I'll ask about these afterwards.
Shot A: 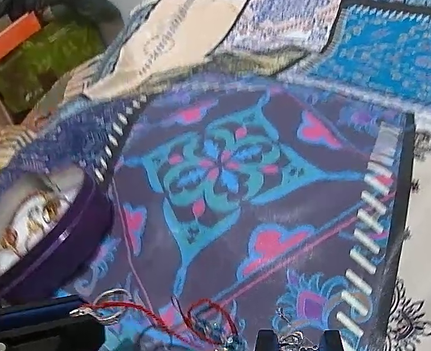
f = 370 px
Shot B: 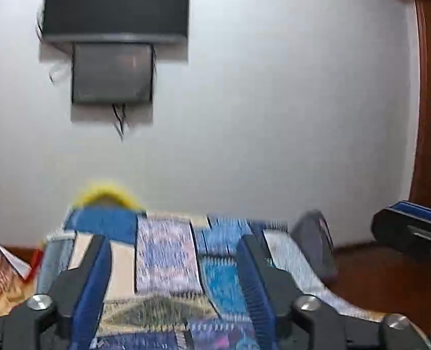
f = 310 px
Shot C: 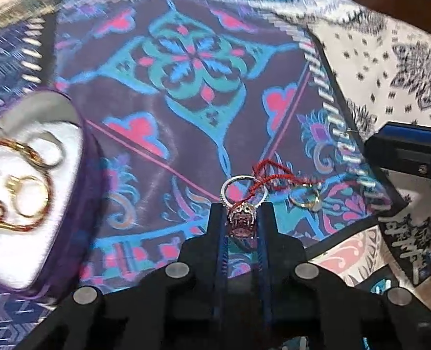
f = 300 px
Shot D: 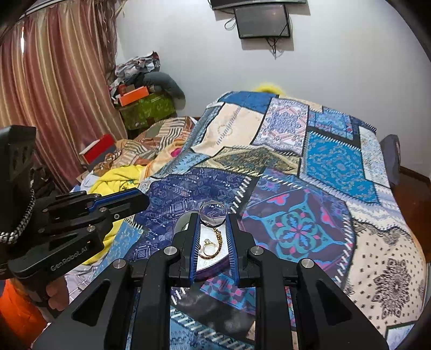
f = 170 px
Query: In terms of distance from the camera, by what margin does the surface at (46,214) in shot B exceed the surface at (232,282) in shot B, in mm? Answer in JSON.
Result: {"estimate_mm": 706}
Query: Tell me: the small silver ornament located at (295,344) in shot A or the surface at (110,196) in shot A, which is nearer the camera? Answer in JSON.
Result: {"estimate": "small silver ornament located at (295,344) in shot A"}
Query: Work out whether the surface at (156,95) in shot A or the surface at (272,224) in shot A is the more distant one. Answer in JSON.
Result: {"estimate": "surface at (156,95) in shot A"}
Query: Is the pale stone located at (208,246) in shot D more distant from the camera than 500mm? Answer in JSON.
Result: {"estimate": false}
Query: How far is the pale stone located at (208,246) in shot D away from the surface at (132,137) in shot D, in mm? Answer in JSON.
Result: {"estimate_mm": 1808}
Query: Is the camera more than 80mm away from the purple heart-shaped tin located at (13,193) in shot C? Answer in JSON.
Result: {"estimate": true}
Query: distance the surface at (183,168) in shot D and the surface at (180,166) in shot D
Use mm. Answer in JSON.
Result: {"estimate_mm": 27}
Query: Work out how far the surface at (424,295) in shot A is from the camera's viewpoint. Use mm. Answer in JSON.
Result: {"estimate_mm": 133}
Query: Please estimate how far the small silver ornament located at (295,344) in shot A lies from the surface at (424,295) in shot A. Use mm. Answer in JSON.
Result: {"estimate_mm": 63}
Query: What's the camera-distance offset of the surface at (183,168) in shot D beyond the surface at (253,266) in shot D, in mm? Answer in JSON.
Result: {"estimate_mm": 325}
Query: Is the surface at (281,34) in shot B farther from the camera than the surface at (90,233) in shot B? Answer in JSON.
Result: {"estimate": true}
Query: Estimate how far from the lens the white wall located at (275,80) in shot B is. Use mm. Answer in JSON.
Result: {"estimate_mm": 1677}
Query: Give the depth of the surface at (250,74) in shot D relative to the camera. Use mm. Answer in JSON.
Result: {"estimate_mm": 1168}
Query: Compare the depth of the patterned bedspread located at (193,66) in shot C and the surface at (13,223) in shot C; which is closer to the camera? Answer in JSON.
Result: {"estimate": "surface at (13,223) in shot C"}
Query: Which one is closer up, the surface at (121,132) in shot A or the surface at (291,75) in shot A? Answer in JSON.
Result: {"estimate": "surface at (121,132) in shot A"}
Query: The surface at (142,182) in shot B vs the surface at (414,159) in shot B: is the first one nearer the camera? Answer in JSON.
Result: {"estimate": true}
